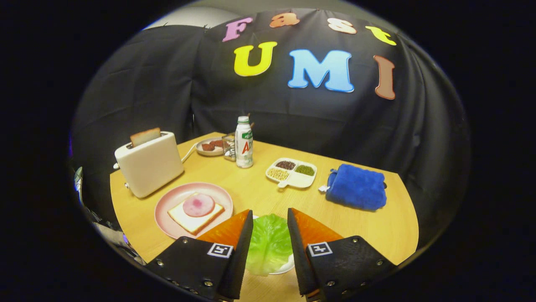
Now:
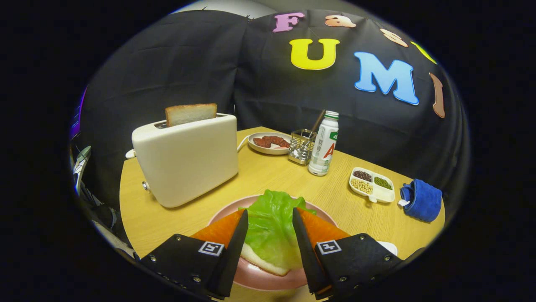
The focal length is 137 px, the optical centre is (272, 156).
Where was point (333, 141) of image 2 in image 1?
[246, 140]
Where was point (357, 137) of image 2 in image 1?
[294, 131]
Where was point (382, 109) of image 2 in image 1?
[314, 102]
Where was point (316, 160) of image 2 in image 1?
[238, 156]
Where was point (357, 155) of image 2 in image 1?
[294, 147]
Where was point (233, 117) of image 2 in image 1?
[172, 134]
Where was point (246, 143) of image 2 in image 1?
[195, 149]
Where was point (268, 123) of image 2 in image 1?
[219, 128]
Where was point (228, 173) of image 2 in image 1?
[175, 173]
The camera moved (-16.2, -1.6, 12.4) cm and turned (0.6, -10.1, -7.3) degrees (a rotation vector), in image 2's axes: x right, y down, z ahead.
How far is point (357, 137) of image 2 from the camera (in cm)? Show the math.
Match in image 1: (294, 131)
Lens distortion: too large to triangulate
Depth by eye ≈ 59.8 cm
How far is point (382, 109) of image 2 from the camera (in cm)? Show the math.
Match in image 1: (314, 102)
Lens distortion: too large to triangulate
Depth by eye ≈ 46.7 cm
